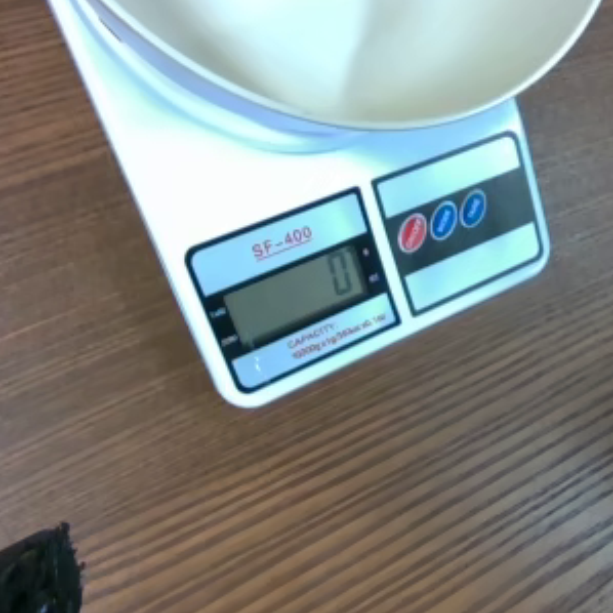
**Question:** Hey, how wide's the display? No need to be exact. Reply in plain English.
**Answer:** About 20 mm across.

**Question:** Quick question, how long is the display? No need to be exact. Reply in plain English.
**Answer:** It's 50 mm long.

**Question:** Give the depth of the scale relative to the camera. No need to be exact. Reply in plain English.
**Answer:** 243 mm.

